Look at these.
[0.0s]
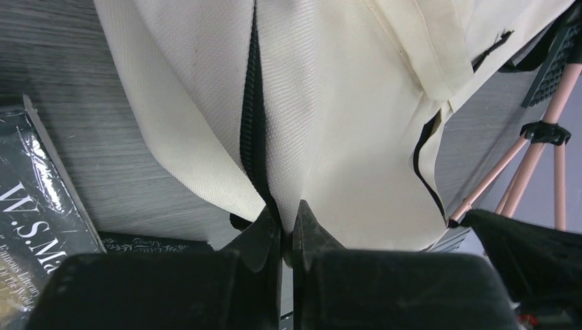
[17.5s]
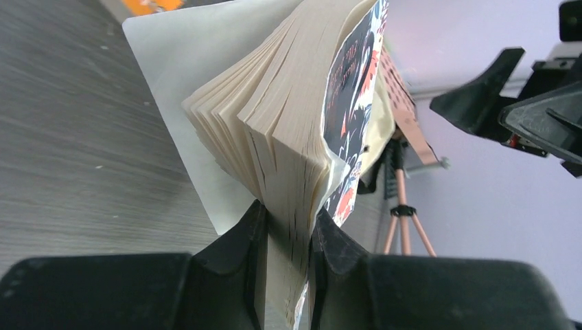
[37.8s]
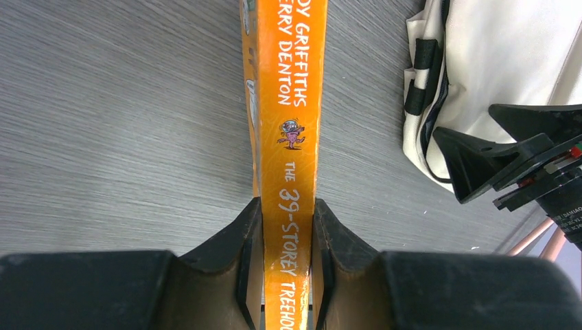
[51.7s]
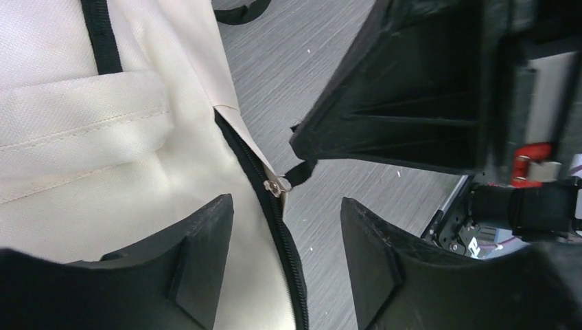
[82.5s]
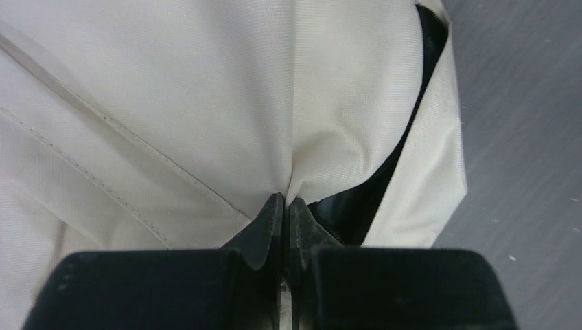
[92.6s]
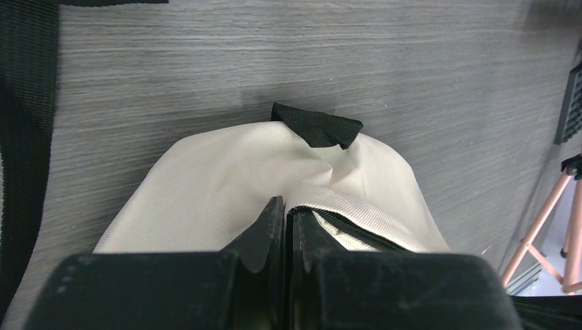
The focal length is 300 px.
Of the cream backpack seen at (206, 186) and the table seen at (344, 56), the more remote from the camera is the table.
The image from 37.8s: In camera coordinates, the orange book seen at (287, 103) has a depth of 99 millimetres.
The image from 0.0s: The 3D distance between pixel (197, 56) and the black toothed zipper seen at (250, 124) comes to 36 millimetres.
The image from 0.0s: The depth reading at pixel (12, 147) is 113 millimetres.
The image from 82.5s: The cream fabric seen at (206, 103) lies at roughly 155 millimetres from the camera.
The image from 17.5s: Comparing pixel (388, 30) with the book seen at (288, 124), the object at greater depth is pixel (388, 30).
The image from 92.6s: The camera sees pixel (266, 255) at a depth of 75 millimetres.
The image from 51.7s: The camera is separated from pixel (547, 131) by 82 millimetres.
